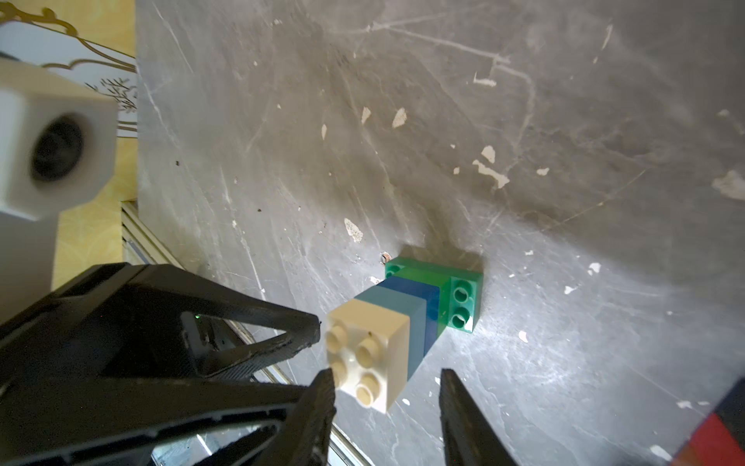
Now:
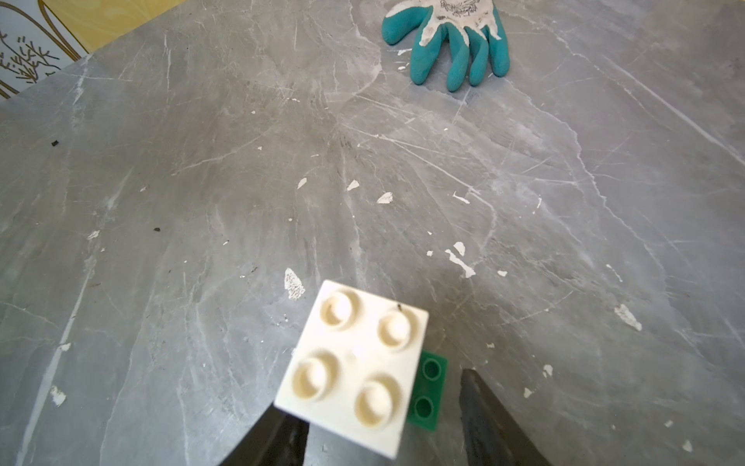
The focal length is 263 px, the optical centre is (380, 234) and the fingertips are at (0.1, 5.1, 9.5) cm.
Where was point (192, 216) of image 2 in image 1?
[271, 193]
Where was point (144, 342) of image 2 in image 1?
[293, 283]
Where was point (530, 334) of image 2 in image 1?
[576, 235]
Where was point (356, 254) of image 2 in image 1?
[389, 192]
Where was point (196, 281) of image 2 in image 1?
[297, 241]
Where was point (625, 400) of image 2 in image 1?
[695, 288]
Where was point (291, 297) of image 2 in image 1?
[355, 240]
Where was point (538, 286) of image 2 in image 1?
[592, 176]
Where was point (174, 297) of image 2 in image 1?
[292, 254]
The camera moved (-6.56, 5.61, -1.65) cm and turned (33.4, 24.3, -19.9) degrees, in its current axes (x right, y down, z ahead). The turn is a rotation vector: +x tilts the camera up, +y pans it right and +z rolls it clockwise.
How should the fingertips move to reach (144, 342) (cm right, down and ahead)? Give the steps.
Match in image 1: (293, 283)
Lens distortion: small
With the camera's turn undone = (293, 283) rotated by (-33.4, -24.3, 19.9) degrees = (-1, 453)
Shift in x = -1 - 144 = -145 px
Pixels from centre = -1 - 380 = -381 px
Depth = (focal length * move right - pixels from centre * move ahead) / shift = (263 * (-6.56) - (-381) * (-1.65)) / (-145) = (-1725.28 - 628.65) / (-145) = -2353.93 / (-145) = 16.2 cm
Right of the camera ≈ -14.6 cm
Down from the camera ≈ 6.3 cm
From the fingertips = (right, down, depth) - fingertips = (-14.6, 6.3, 16.2) - (0.1, 5.1, 9.5) = (-14.7, 1.2, 6.7) cm
Between the fingers? no
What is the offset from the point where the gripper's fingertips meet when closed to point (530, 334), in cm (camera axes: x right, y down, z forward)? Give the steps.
Match in image 1: (576, 235)
Lens distortion: small
With the camera's turn undone = (576, 235) rotated by (-33.4, -24.3, 19.9) degrees = (424, 446)
Shift in y = 446 - 334 = 112 px
Pixels from centre = 446 - 234 = 212 px
Depth = (focal length * move down - pixels from centre * move ahead) / shift = (263 * 5.61 - 212 * (-1.65)) / 112 = (1475.43 - (-349.8)) / 112 = 1825.23 / 112 = 16.3 cm
Right of the camera ≈ 9.3 cm
Down from the camera ≈ 5.8 cm
From the fingertips = (right, down, depth) - fingertips = (9.3, 5.8, 16.3) - (0.1, 5.1, 9.5) = (9.2, 0.7, 6.8) cm
Between the fingers? no
